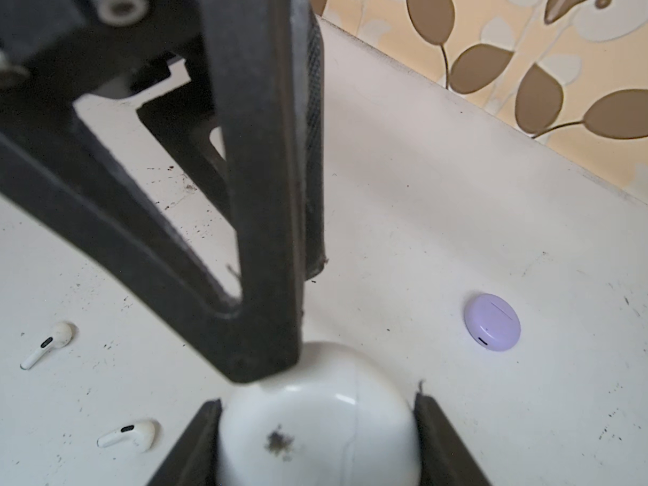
Prompt: how far in front of the tool tip is the shut lavender case @ [491, 320], along the approach
Give it in meters. Just the number.
Response: 0.185

Prompt: how far the round white charging case @ [317, 459] from gripper fingers
Give it in meters. Just the number.
Response: 0.016

Prompt: Check: the shut lavender case @ [491, 320] lies to the left of the end effector? True or false?
Response: False

